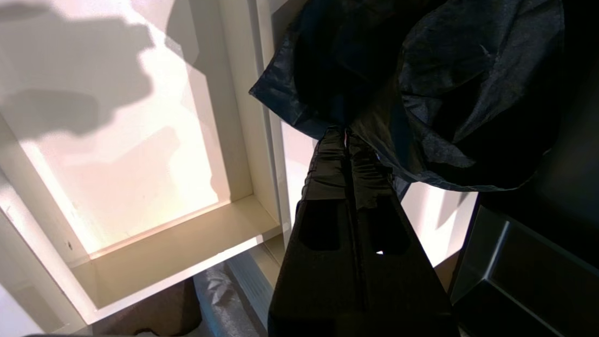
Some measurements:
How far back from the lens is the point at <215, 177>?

Close to 375 millimeters.

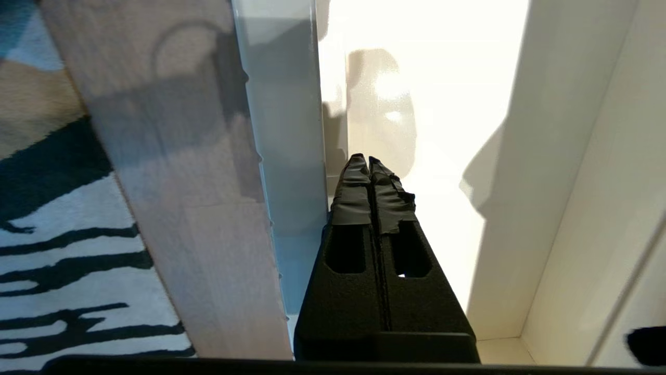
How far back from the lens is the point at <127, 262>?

Close to 596 millimeters.

